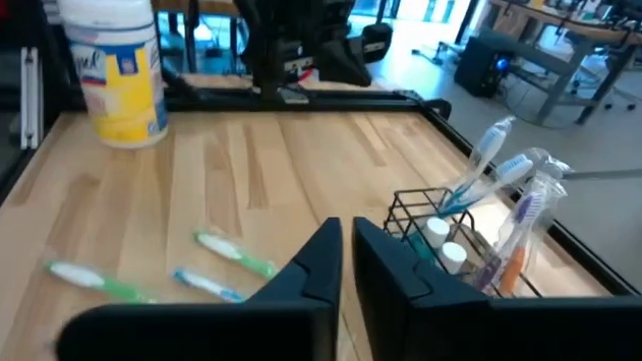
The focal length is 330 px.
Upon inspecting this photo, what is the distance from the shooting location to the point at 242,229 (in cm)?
42.0

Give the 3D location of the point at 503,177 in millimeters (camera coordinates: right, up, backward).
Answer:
(154, 3, -278)

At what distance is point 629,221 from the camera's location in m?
1.975

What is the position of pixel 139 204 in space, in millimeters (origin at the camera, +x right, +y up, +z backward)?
(-232, -31, -423)

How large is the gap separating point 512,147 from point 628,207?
0.768m

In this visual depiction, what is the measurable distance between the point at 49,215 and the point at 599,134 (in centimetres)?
383.1

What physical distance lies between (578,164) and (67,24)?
3.023 metres

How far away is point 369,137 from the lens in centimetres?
65.0

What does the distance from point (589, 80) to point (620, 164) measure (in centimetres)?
146.3

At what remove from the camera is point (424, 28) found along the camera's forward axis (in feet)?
15.905

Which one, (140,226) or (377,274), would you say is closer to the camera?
(377,274)

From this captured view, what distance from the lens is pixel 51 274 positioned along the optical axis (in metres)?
0.334

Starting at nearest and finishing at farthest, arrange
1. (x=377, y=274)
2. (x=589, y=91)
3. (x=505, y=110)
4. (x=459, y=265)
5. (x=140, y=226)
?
(x=377, y=274) < (x=459, y=265) < (x=140, y=226) < (x=505, y=110) < (x=589, y=91)

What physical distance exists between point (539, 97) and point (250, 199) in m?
3.643

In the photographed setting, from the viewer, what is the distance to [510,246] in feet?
0.897

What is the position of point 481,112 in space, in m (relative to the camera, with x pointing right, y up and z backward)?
(1.414, 0.600, -2.896)

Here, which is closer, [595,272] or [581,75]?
[595,272]

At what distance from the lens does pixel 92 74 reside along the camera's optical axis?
16.93 inches

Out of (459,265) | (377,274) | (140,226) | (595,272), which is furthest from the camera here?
(595,272)

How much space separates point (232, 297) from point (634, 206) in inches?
107.86

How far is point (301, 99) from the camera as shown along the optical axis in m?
0.691

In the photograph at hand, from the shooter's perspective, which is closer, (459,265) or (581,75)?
(459,265)

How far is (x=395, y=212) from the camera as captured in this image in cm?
49.1
